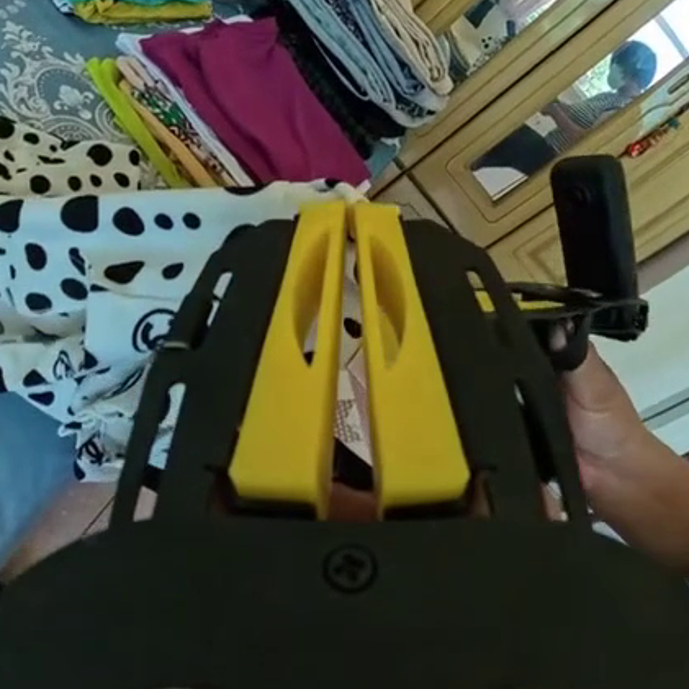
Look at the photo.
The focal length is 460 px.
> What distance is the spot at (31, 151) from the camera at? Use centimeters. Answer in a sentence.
The camera is separated from the spot at (31, 151) by 33.2 cm.
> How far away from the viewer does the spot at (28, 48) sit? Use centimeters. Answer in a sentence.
The range from the camera to the spot at (28, 48) is 36.9 cm.
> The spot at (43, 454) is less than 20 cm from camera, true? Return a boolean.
False
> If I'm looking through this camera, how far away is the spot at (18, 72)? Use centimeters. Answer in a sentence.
From where the picture was taken, the spot at (18, 72) is about 35.1 cm away.
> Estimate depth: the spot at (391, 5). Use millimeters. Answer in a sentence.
The spot at (391, 5) is at a depth of 582 mm.
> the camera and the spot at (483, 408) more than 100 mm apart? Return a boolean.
False
